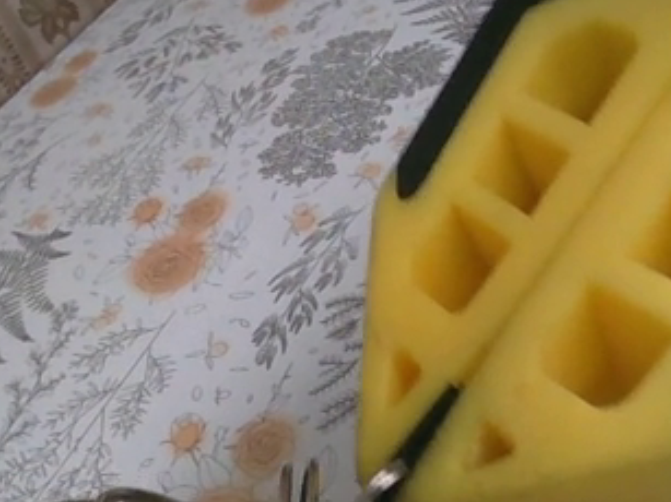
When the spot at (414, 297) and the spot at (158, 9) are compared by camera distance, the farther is the spot at (158, 9).
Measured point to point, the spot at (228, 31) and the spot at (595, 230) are 587 mm apart.
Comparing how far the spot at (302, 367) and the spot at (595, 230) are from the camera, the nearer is the spot at (595, 230).
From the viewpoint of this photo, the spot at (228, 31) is 640 mm away.
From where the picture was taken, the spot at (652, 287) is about 81 mm away.
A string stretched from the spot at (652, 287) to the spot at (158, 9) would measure 683 mm.
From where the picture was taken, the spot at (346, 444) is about 344 mm away.
